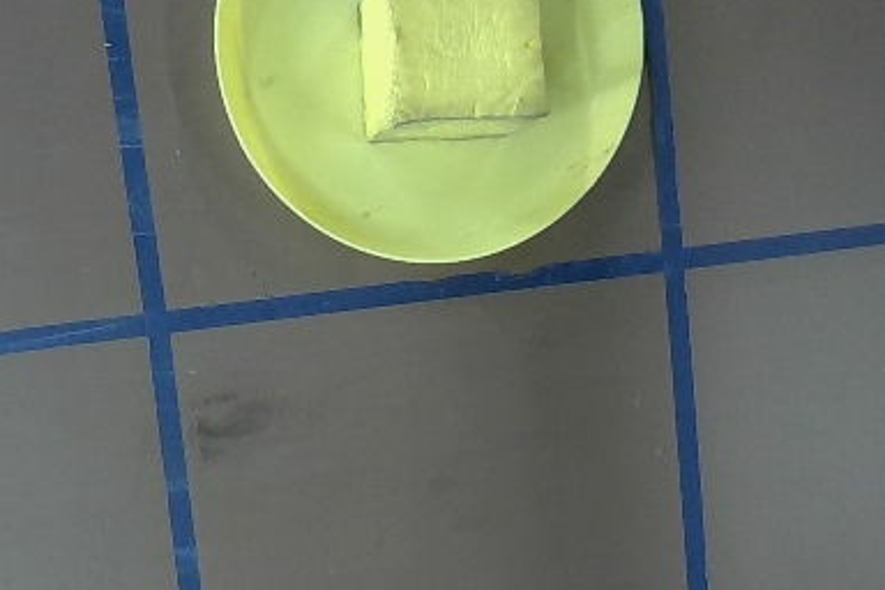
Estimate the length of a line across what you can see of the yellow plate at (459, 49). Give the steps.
True size ≈ 18.3 cm
Opposite edges: (215, 49), (641, 49)
Apparent size = 641 − 215 = 426 px
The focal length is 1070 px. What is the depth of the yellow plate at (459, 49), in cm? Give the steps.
Distance = focal length × true size / apparent size = 1070 × 18.3 / 426 = 46.0 cm
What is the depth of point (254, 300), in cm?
47.0
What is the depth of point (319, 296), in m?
0.473
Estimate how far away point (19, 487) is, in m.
0.468
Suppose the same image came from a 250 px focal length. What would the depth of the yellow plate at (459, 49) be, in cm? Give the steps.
Distance = focal length × true size / apparent size = 250 × 18.3 / 426 = 10.7 cm
